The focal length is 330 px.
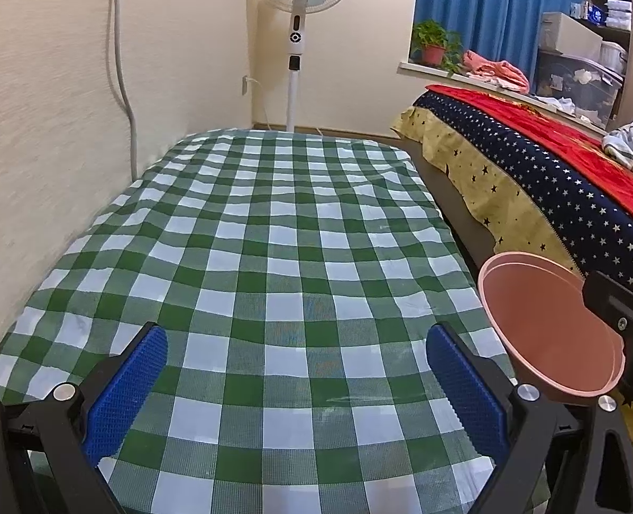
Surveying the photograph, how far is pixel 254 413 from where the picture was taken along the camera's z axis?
7.81 inches

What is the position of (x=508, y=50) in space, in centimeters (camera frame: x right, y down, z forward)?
(150.5, -152.5, 179.3)

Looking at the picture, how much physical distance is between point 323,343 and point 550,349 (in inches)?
16.31

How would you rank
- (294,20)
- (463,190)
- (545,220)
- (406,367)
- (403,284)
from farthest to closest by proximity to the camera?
(294,20), (463,190), (545,220), (403,284), (406,367)

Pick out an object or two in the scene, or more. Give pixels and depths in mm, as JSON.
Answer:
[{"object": "table", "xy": [277, 231], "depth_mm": 378}]

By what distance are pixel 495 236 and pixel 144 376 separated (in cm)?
70.7

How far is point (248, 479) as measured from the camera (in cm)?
15.9

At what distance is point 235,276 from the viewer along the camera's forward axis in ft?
1.01

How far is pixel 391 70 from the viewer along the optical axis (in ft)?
4.75

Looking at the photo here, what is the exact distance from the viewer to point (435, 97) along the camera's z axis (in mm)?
997

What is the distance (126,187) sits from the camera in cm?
43.2

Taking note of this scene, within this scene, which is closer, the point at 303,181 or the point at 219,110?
the point at 303,181

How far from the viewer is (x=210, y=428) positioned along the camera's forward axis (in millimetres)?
182

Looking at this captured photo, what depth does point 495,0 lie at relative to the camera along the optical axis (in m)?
1.56

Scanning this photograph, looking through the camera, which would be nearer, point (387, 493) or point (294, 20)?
point (387, 493)

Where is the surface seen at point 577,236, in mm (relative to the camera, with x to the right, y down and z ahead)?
(420, -23, 399)

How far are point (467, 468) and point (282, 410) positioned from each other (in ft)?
0.44

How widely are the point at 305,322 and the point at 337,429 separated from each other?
10.0 centimetres
